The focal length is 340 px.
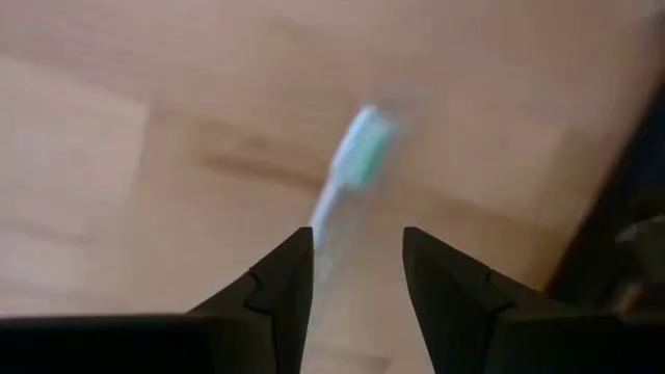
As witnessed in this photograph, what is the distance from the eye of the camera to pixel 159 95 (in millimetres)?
132

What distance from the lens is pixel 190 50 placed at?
129 mm

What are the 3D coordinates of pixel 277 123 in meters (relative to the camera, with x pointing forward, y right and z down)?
(0.139, -0.022, -0.026)

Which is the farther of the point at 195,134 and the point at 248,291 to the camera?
the point at 195,134

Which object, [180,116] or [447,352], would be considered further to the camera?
[180,116]

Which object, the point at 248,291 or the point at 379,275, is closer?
the point at 248,291

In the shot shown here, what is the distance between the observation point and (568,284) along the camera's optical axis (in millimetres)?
166

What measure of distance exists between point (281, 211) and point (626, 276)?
16.0 cm

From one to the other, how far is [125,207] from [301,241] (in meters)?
0.10

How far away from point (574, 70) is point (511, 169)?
0.05 meters

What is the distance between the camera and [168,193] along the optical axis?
0.14m

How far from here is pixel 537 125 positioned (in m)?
0.15

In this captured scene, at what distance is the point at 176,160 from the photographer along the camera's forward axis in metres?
0.14

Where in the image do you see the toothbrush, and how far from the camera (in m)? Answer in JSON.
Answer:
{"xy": [348, 170], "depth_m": 0.146}

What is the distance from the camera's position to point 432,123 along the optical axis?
14.4cm

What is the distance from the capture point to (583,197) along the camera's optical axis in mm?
159

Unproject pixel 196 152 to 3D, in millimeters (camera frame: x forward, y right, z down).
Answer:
(140, -55, -14)
